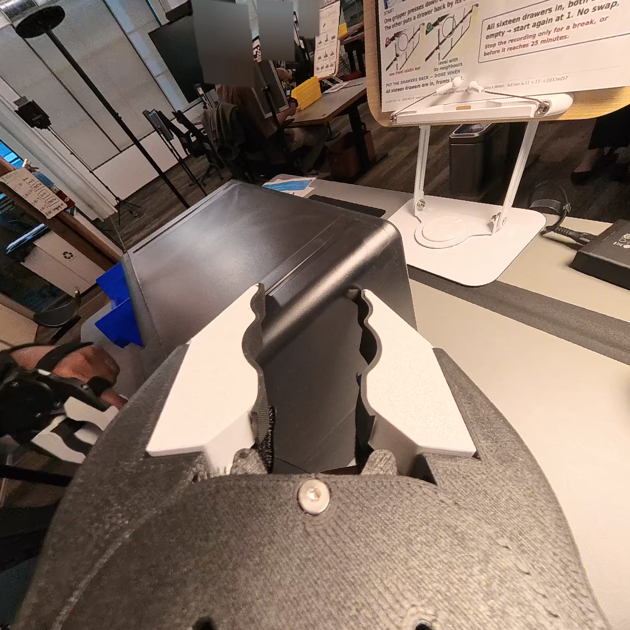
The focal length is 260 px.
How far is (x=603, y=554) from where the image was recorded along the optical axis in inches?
7.23

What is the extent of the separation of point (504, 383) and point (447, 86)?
1.157ft

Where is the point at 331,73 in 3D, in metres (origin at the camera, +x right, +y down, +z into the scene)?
(0.143, -2.123, 2.322)

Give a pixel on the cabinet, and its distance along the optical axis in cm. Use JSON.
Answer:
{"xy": [238, 255], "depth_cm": 19.1}

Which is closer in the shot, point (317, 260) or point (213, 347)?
point (213, 347)

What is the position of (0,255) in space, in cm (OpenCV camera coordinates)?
(-428.2, -80.7, 360.3)

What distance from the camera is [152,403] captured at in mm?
72

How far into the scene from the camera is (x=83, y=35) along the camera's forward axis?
15.606ft

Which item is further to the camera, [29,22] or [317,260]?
[29,22]

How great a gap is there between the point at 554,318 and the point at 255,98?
7.557 ft

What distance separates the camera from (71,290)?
10.879 ft

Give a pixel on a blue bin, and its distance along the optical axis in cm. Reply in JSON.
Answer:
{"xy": [115, 317], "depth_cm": 49.5}

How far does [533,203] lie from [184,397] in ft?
1.684

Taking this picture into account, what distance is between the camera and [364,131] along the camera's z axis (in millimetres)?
2507

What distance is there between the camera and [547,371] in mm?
263

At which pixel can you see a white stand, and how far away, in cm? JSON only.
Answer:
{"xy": [477, 238], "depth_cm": 39.5}

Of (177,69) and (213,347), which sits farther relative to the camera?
(177,69)

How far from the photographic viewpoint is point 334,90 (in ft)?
8.038

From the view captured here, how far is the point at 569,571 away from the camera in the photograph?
0.149 ft

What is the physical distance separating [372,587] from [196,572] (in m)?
0.027

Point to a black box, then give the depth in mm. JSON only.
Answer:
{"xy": [606, 252], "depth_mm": 287}
